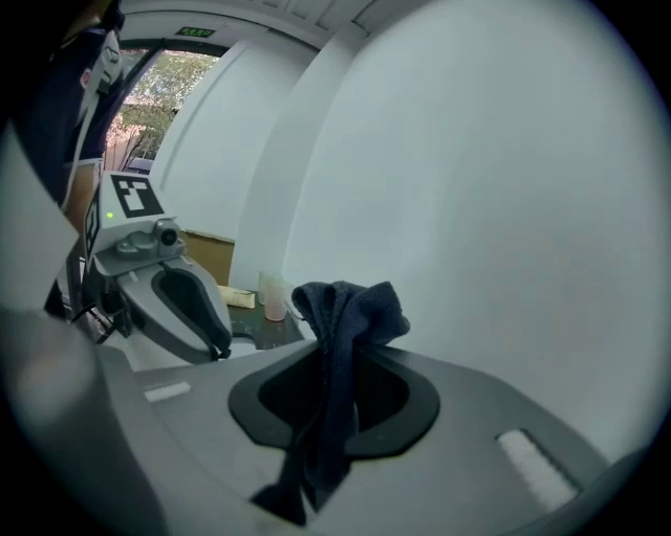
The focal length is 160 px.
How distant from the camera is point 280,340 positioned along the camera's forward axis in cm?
31.6

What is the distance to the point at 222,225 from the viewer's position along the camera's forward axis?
27.79 inches

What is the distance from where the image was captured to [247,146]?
0.68m

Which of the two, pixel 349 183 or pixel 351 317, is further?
pixel 349 183

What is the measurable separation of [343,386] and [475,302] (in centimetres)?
13.9

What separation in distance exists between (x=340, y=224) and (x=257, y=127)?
0.90 metres

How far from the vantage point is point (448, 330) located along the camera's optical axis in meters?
0.14

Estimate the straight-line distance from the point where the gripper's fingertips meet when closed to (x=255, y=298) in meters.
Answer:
0.46

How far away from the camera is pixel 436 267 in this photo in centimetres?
16.1

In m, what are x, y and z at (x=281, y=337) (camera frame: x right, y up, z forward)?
(-0.125, -0.163, 0.327)

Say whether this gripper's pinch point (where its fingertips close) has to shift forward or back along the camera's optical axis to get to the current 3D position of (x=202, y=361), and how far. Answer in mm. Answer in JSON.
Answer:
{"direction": "back", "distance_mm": 21}

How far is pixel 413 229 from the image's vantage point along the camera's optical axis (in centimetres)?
19.4

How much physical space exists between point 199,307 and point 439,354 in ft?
0.83

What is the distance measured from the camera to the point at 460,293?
0.13 m

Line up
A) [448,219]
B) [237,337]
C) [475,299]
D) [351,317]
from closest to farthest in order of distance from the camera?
[351,317] → [475,299] → [448,219] → [237,337]

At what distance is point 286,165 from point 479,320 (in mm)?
709

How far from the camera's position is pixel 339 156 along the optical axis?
0.40 meters

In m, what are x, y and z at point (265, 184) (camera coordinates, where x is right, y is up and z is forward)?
(-0.269, 0.305, 0.530)

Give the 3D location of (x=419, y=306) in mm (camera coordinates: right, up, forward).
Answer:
(97, -48, 170)

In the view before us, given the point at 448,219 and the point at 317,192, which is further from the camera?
the point at 317,192

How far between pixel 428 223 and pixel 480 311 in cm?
11.6

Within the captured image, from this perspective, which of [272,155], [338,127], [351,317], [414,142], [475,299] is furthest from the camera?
[272,155]

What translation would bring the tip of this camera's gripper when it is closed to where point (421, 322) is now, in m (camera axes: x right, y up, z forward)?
(0.105, -0.014, 0.057)

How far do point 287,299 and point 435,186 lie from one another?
1.302 feet

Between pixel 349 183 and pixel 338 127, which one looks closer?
pixel 349 183

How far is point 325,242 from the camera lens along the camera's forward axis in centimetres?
37.3

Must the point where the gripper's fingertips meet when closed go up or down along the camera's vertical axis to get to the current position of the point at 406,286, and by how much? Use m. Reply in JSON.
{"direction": "up", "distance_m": 0.026}
